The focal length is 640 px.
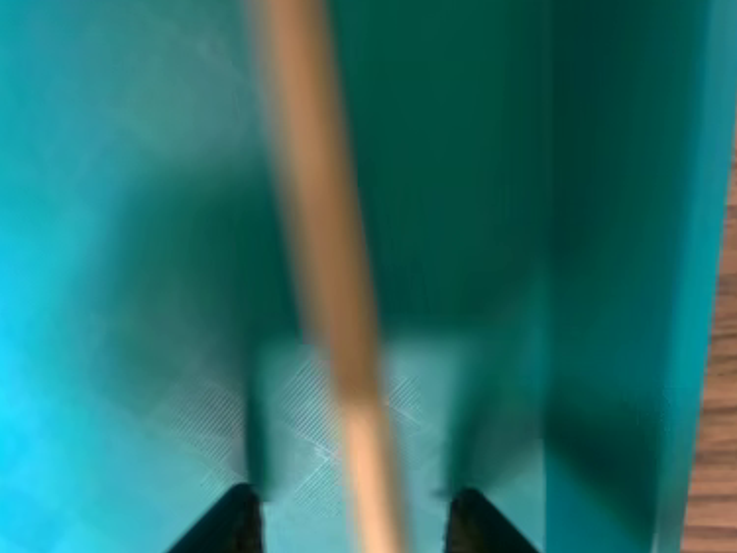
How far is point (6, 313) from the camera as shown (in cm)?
8.8

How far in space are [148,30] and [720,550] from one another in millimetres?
120

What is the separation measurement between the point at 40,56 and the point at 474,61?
52 millimetres

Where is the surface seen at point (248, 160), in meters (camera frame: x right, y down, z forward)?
(-0.015, -0.015, 0.082)

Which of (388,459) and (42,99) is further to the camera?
(388,459)

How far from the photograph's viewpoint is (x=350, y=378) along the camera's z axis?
9.5cm

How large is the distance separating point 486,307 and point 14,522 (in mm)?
86

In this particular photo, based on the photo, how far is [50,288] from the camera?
87mm

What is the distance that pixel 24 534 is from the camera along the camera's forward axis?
106 millimetres

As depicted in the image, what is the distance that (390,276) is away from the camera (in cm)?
8.9

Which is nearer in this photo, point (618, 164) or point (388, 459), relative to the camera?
point (618, 164)

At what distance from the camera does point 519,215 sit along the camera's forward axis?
85 mm

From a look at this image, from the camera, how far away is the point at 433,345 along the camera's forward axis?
0.093m

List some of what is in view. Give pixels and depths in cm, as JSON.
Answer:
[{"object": "stick", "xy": [317, 231], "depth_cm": 8.6}]

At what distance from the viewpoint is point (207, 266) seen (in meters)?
0.088

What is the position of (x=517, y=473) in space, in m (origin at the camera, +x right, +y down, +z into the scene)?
(0.024, 0.032, 0.103)

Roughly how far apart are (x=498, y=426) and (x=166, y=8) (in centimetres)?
7.4
